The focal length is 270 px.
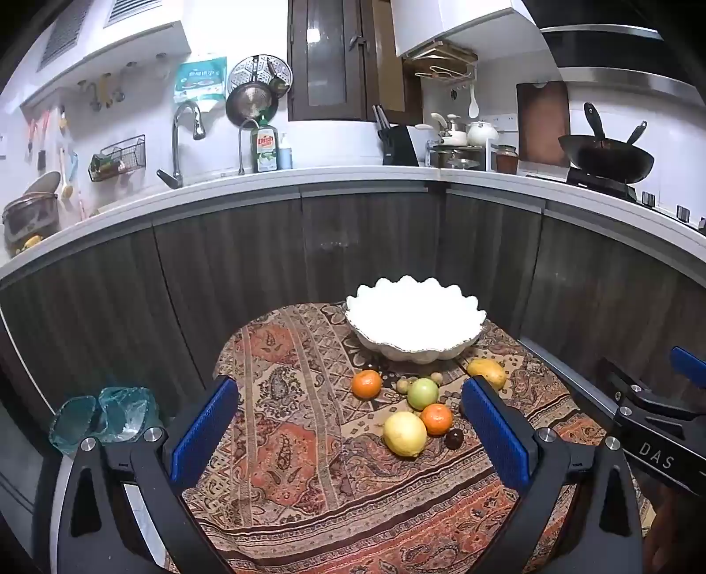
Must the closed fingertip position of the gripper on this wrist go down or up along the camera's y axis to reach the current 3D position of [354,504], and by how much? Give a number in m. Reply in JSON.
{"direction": "down", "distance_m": 0.199}

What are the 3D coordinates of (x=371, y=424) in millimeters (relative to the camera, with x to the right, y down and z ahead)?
(31, 178, 359)

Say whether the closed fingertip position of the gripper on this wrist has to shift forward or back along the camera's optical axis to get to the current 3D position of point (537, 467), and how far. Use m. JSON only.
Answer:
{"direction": "back", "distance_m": 0.079}

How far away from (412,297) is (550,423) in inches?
16.59

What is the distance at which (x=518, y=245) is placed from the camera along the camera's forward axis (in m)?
0.56

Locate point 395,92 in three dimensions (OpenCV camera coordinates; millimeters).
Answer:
(254, -1151, 1166)

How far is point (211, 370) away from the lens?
75.9 centimetres

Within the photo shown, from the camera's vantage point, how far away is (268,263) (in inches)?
27.48

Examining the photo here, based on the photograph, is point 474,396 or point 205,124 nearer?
point 474,396

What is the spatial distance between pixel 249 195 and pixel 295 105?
0.77 m

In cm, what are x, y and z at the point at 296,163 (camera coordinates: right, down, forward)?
(-23.7, -60.9, 108.7)

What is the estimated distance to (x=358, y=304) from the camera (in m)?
0.58

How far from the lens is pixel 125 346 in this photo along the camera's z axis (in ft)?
2.00

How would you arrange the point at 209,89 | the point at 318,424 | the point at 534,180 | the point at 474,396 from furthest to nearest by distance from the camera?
the point at 209,89 > the point at 534,180 > the point at 318,424 > the point at 474,396

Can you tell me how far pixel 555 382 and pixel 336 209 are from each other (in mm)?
662

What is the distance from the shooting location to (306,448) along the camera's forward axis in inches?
12.60

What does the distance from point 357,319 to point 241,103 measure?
1.03m

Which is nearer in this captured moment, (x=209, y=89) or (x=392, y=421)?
(x=392, y=421)

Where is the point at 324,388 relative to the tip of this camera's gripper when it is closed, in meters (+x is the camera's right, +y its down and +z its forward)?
(-0.041, 0.112, 0.300)

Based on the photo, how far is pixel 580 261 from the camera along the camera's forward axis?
40.6cm

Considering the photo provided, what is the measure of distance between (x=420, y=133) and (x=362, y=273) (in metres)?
0.93

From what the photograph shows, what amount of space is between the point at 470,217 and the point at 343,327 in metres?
0.47

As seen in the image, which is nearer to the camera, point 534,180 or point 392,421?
point 392,421

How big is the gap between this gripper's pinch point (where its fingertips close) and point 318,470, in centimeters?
24.5

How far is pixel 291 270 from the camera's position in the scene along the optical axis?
730 mm

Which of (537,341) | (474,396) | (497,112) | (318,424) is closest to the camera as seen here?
(474,396)

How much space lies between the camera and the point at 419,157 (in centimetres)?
125.3
